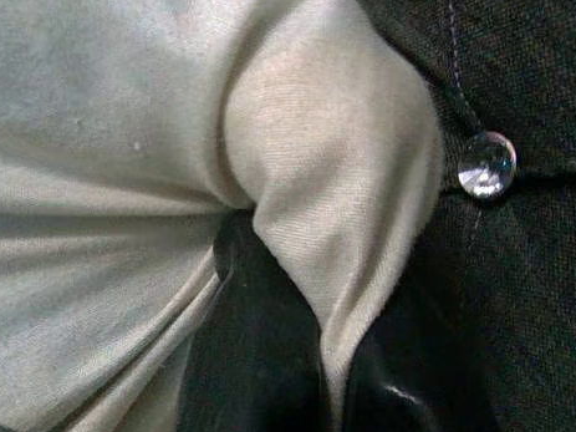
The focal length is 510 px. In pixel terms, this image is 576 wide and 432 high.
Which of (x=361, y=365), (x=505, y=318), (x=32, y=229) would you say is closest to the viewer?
(x=361, y=365)

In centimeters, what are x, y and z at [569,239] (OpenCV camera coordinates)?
(5.2, 0.4, 9.6)

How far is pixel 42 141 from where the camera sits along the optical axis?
7.5 cm

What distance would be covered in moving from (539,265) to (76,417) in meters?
0.09

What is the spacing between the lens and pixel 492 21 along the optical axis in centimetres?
9.9

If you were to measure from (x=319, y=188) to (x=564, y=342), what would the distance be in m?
0.07

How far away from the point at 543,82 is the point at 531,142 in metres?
0.01

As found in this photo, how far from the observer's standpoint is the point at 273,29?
6.4 cm

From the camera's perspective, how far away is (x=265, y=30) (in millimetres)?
64

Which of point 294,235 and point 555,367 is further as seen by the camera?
point 555,367

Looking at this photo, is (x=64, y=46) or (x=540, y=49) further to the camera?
(x=540, y=49)

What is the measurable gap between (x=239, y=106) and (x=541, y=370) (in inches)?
3.17

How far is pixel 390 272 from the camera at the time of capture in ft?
0.20

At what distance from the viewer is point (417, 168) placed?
2.53 inches

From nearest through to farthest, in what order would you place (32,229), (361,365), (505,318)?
(361,365), (32,229), (505,318)

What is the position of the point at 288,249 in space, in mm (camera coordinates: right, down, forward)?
(0, 4, 64)

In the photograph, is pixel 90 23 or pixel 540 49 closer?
pixel 90 23

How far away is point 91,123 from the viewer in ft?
0.23

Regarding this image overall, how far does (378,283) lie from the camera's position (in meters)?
0.06

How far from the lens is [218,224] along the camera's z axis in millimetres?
91

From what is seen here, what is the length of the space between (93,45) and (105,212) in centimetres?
2.9

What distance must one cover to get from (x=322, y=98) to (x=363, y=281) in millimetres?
23

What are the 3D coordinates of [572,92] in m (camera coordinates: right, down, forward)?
(0.050, -0.022, 0.090)
